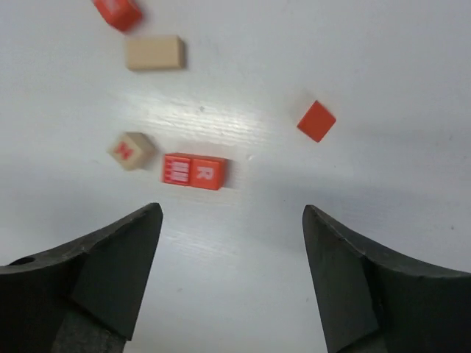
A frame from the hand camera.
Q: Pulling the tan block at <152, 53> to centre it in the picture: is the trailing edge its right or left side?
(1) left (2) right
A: 1
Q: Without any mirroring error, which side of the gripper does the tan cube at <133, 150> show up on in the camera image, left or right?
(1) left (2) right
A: 1
